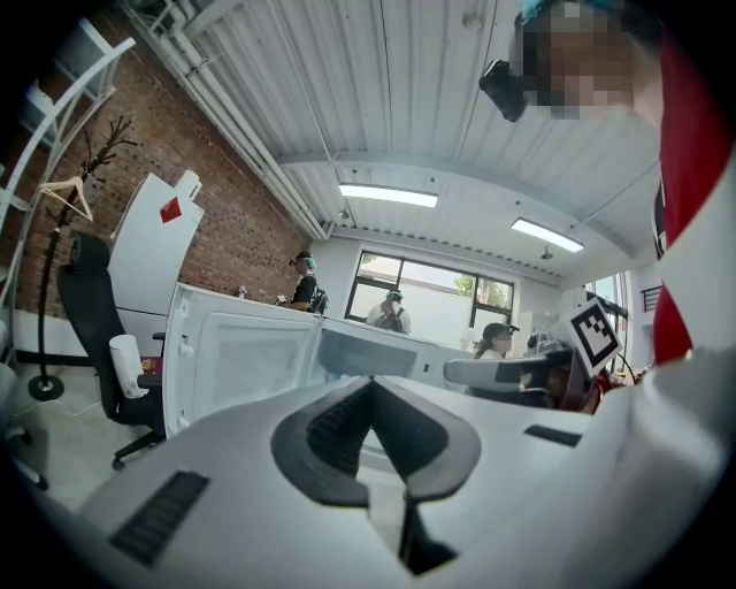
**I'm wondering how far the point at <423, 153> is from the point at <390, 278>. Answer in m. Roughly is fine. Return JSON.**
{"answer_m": 2.2}

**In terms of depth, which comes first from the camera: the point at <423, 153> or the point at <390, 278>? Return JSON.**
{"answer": "point at <423, 153>"}

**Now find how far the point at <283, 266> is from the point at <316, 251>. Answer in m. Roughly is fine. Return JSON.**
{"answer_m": 0.9}

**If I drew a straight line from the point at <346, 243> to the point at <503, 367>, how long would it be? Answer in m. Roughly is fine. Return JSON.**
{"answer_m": 3.4}

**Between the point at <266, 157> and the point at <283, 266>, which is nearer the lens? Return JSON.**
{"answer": "point at <266, 157>"}

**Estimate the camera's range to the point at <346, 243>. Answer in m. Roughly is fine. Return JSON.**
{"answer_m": 3.4}

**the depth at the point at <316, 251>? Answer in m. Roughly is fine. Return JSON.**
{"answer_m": 3.4}

